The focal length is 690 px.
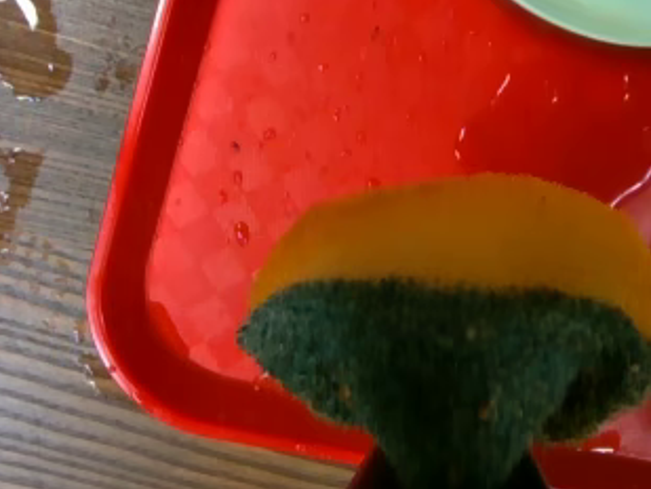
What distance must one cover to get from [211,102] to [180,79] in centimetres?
1.2

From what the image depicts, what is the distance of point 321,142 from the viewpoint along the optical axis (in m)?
0.229

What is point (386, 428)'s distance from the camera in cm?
7.6

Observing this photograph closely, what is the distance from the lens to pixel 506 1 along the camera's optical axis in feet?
0.718

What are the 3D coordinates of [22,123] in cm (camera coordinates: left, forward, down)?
(9.0, 22.6, -3.7)

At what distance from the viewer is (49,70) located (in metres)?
0.222

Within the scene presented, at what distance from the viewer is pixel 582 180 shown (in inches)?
9.27

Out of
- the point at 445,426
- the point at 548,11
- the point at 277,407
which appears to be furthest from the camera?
the point at 277,407

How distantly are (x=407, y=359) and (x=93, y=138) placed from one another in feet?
0.590

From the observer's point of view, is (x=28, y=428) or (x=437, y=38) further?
(x=28, y=428)

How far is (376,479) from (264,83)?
169mm

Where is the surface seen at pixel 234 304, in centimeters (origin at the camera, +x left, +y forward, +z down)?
(2.9, 24.2, 2.0)

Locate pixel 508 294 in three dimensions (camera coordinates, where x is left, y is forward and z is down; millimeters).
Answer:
(-19, 71, 5)

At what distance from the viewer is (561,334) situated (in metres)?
0.071

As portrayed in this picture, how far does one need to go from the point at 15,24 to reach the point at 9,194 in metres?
0.052

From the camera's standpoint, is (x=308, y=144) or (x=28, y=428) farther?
(x=28, y=428)

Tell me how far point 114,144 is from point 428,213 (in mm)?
170

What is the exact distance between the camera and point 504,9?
219 millimetres

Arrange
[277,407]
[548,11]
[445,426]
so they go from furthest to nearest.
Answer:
[277,407]
[548,11]
[445,426]

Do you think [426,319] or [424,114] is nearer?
[426,319]

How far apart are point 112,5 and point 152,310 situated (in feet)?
0.319

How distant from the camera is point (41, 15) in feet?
0.716

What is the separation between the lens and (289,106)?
0.740 feet
